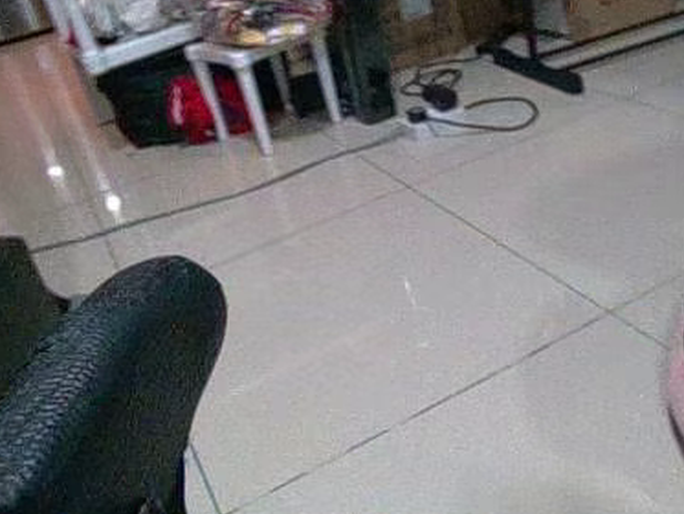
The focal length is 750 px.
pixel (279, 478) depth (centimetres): 87.9
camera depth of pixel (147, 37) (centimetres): 180.8
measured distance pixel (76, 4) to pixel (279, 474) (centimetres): 130.5
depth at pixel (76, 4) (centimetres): 174.1
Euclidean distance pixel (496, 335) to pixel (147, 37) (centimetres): 122.3
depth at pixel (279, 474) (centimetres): 88.4
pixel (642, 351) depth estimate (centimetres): 90.7
